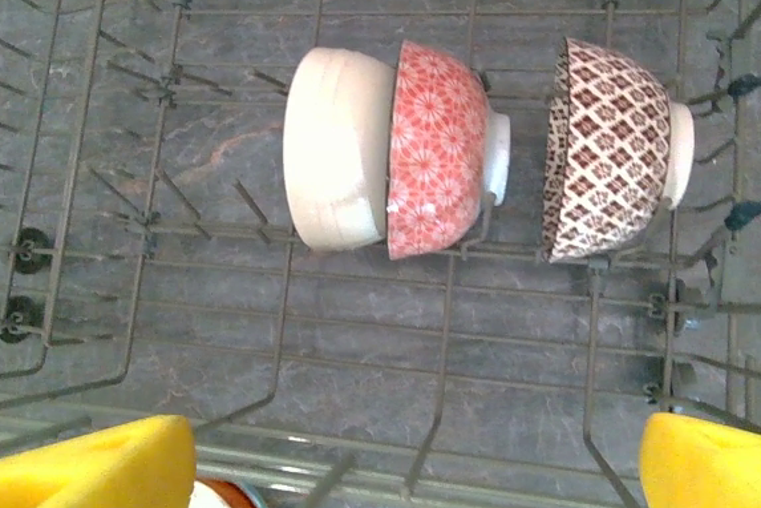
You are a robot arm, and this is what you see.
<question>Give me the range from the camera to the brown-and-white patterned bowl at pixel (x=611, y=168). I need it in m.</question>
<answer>approximately 0.218 m</answer>
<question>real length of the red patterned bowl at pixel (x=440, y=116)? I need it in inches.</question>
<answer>approximately 3.7 in</answer>
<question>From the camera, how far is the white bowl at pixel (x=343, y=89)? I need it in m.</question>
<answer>approximately 0.250 m</answer>
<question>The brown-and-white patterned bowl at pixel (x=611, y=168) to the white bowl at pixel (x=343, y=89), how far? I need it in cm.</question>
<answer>approximately 12.9 cm</answer>
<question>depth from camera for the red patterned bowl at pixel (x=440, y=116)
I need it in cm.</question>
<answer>approximately 23.1 cm</answer>
